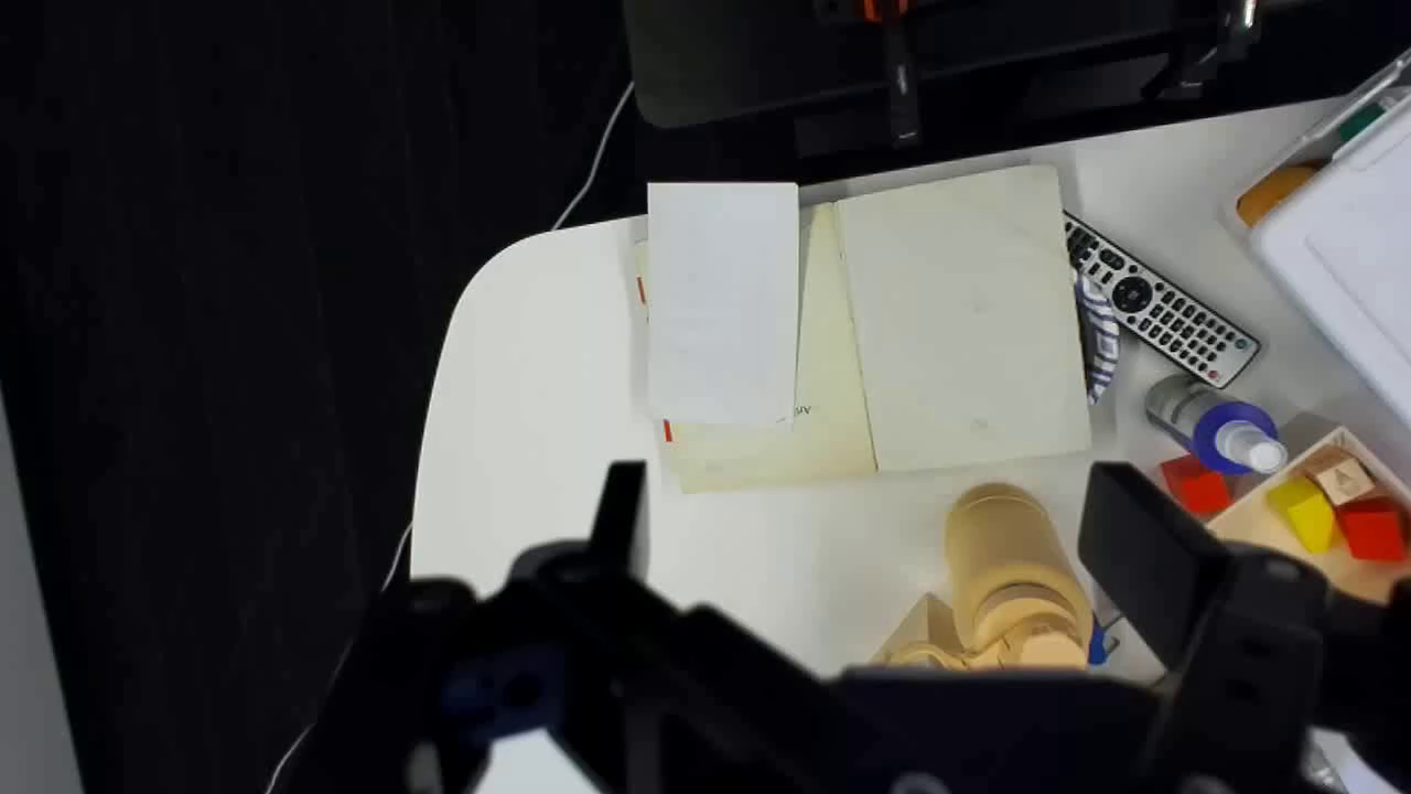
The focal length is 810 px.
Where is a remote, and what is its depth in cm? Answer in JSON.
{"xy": [1160, 299], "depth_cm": 65.5}
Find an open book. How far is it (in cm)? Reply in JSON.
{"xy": [971, 319], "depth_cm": 67.4}
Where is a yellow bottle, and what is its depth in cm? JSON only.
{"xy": [1003, 551], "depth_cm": 58.0}
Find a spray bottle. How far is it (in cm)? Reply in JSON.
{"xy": [1214, 420], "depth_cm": 56.2}
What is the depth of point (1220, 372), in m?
0.660
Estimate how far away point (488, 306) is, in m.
0.792
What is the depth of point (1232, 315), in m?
0.670
